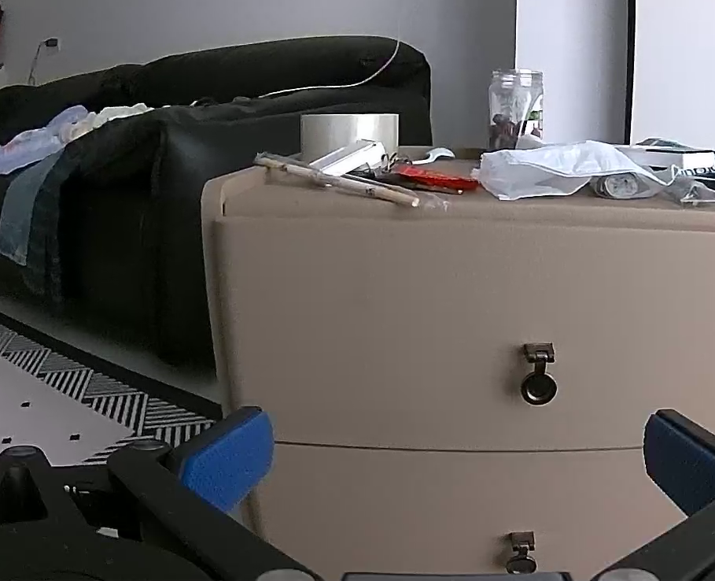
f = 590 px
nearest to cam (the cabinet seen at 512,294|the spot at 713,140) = The cabinet seen at 512,294
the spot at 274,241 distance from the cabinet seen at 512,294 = 0.152m
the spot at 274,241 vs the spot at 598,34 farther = The spot at 598,34
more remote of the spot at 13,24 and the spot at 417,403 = The spot at 13,24
